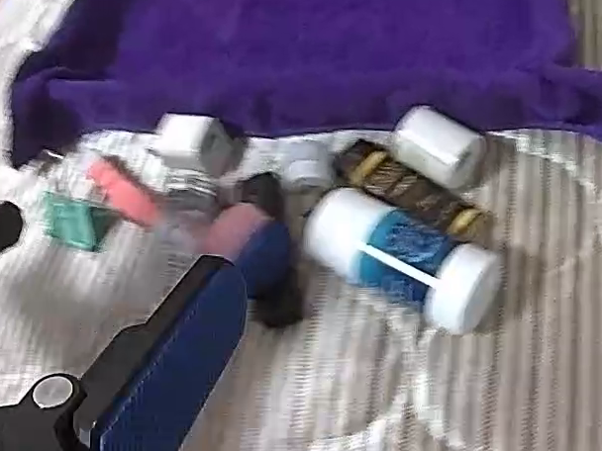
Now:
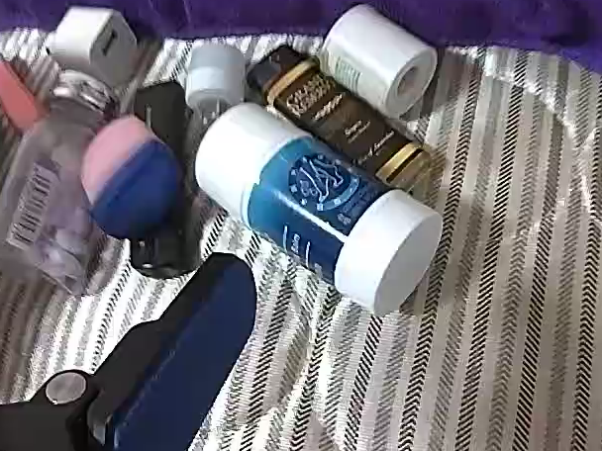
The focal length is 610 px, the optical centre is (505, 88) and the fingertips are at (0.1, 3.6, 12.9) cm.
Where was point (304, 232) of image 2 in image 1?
[400, 281]
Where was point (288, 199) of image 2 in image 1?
[386, 257]
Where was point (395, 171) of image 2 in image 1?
[461, 229]
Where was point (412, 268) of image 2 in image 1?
[481, 300]
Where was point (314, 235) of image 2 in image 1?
[408, 282]
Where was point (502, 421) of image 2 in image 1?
[557, 406]
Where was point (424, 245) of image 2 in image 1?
[488, 282]
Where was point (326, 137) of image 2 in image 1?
[404, 209]
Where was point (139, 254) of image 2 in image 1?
[262, 310]
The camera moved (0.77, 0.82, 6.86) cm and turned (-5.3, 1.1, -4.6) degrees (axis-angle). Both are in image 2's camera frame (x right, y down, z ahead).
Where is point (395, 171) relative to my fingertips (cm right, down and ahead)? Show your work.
In image 1: (461, 229)
Lens distortion: small
With the camera's turn undone = (461, 229) rotated by (5.3, -1.1, 4.6) degrees = (441, 167)
Disparity in x = 441 - 395 = 46 px
Pixels from centre = 441 - 505 = -64 px
Depth = (focal length × move right - pixels from centre × move ahead) / disparity = (610 × 0.77 - (-64) × 6.86) / 46 = (469.7 - (-439.04)) / 46 = 908.74 / 46 = 19.8 cm
Right of the camera = (x - centre x) × depth / focal length = (395 - 505) × 19.8 / 610 = -3.6 cm
Down from the camera = (y - centre y) × depth / focal length = (171 - 88) × 19.8 / 610 = 2.7 cm
From the fingertips = (right, down, depth) - fingertips = (-3.6, 2.7, 19.8) - (0.1, 3.6, 12.9) = (-3.7, -0.9, 6.9) cm
Is that point where the fingertips would close? no
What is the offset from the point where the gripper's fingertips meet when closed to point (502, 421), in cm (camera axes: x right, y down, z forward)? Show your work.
In image 1: (557, 406)
Lens distortion: large, but it has little effect on this depth
With the camera's turn undone = (557, 406) rotated by (5.3, -1.1, 4.6) degrees = (521, 340)
Disparity in y = 340 - 421 = -81 px
Pixels from centre = 340 - 88 = 252 px
Depth = (focal length × move down - pixels from centre × move ahead) / disparity = (610 × 0.82 - 252 × 6.86) / (-81) = (500.2 - 1728.72) / (-81) = -1228.52 / (-81) = 15.2 cm
Right of the camera ≈ -0.1 cm
Down from the camera ≈ 9.3 cm
From the fingertips = (right, down, depth) - fingertips = (-0.1, 9.3, 15.2) - (0.1, 3.6, 12.9) = (-0.2, 5.7, 2.3) cm
Is that point where the fingertips would close? no
